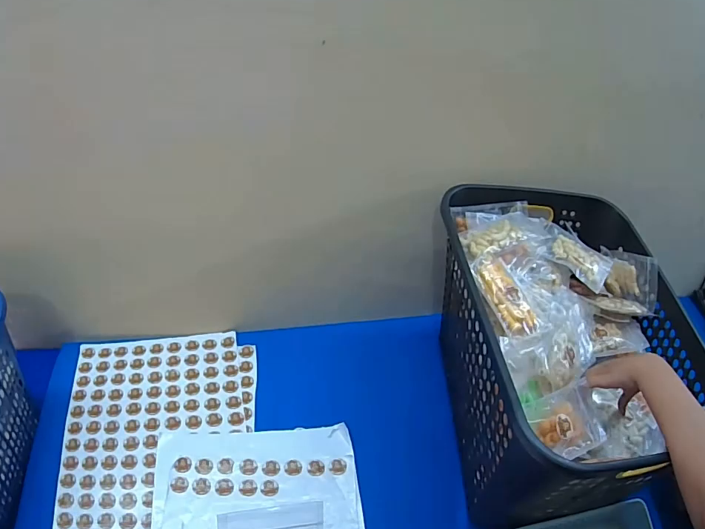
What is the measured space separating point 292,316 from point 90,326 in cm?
43.9

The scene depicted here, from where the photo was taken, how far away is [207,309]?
2.777 feet

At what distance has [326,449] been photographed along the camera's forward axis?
767 mm

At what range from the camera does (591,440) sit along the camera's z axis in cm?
54.7

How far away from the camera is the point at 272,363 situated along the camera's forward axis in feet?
2.95

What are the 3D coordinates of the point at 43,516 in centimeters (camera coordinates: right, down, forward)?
(-49.5, 42.7, 54.3)

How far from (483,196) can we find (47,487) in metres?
0.95

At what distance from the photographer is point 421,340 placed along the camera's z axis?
98.3cm

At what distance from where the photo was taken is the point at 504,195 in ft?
2.76

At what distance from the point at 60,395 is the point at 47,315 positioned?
18.6 centimetres

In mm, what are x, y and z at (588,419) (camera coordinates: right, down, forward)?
(353, 202, 562)

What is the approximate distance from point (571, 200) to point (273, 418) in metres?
0.75

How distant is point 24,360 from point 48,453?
33.0 centimetres

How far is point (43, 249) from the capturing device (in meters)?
0.73

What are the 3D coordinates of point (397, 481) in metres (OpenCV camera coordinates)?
(0.095, 0.367, 0.725)

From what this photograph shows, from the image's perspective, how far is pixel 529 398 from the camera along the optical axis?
57.8 centimetres

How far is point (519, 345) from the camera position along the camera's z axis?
2.037ft

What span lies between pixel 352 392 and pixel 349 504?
0.23 m
